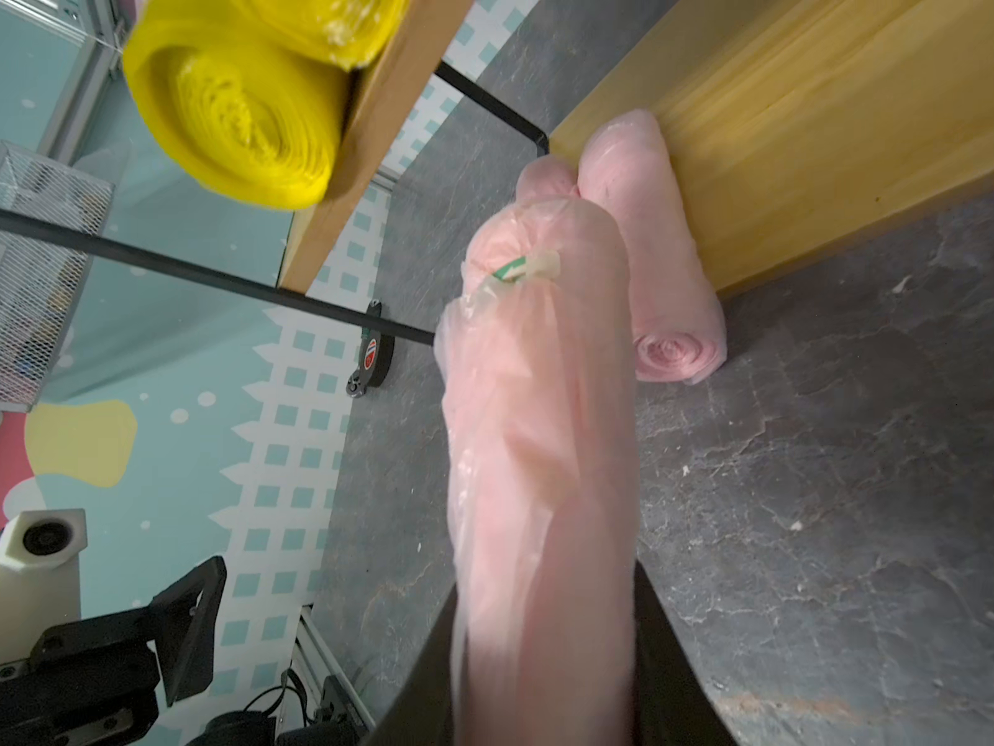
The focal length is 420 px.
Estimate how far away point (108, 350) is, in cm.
56.5
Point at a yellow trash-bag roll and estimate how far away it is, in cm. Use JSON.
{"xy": [238, 104], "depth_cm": 11.0}
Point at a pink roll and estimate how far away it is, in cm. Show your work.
Pixel: (627, 177)
Edges: (610, 121), (692, 383)
Size in the image = √((692 - 610)² + (383 - 121)²) = 275 px
Real size ≈ 14.0 cm
Distance from the camera = focal length × real size / size in the image = 420 × 14.0 / 275 = 21.4 cm
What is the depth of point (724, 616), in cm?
18.1
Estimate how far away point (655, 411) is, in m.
0.23
